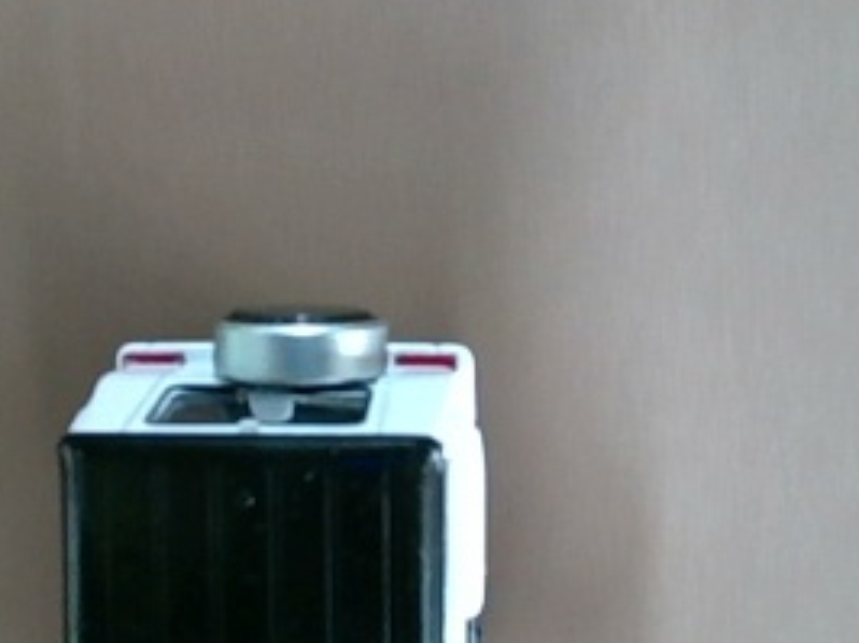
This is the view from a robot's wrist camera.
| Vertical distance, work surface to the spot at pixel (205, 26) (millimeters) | 0 |
